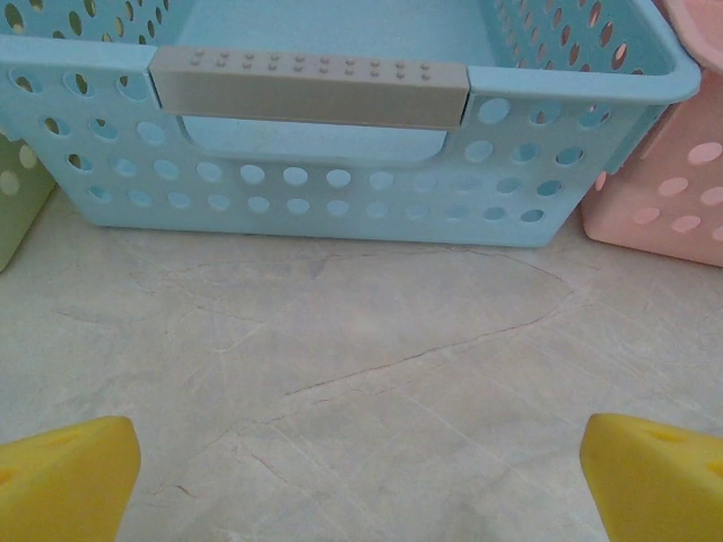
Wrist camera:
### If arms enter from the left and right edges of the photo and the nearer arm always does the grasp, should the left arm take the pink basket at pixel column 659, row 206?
no

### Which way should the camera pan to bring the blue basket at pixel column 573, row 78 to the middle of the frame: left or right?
right

